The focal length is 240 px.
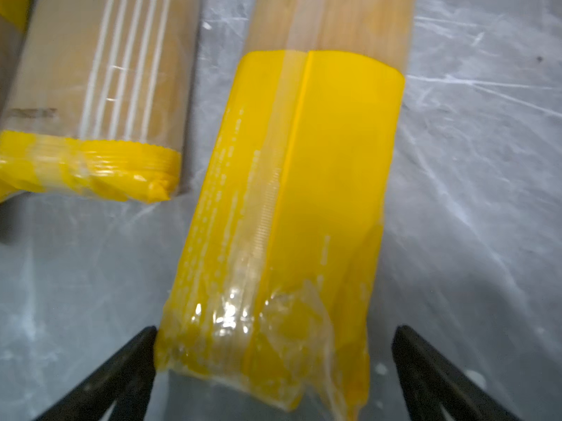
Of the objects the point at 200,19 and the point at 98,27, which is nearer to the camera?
the point at 98,27

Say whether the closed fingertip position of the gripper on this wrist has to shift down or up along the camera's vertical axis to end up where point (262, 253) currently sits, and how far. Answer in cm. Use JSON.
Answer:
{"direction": "up", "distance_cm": 3.5}

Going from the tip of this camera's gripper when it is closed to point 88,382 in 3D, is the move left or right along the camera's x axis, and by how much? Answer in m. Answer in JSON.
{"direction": "left", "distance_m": 0.051}

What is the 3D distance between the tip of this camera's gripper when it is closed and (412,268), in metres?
0.068

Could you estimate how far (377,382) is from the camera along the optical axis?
0.101m

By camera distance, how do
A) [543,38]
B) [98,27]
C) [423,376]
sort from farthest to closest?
1. [543,38]
2. [98,27]
3. [423,376]

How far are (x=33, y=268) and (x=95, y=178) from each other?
0.198ft

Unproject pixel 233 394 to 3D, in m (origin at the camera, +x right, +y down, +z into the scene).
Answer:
(-0.020, 0.072, 0.100)

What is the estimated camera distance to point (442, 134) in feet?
0.401

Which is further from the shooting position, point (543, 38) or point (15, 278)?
point (543, 38)

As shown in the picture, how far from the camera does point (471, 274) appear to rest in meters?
0.109

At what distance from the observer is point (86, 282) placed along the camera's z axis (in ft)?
0.359

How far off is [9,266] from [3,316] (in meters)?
0.021

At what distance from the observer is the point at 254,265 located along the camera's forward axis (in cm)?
7.6

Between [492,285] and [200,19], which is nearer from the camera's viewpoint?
[492,285]

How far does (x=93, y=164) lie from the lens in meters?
0.091

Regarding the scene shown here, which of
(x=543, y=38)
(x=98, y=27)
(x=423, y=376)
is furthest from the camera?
(x=543, y=38)

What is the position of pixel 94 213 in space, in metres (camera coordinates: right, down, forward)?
(-0.093, 0.001, 0.116)

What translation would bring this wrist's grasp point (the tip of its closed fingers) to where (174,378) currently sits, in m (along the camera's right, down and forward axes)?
(-0.043, 0.019, 0.005)

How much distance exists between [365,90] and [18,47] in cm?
19.3

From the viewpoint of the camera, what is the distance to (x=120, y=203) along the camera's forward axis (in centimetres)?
11.6

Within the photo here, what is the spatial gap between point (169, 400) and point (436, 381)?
0.100 metres

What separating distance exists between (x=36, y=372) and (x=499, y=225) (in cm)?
21.7

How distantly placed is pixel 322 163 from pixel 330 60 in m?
0.042

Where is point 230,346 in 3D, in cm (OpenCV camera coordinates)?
(-1.5, 3.9, 7.3)

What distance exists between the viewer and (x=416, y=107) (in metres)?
0.126

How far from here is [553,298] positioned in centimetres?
10.7
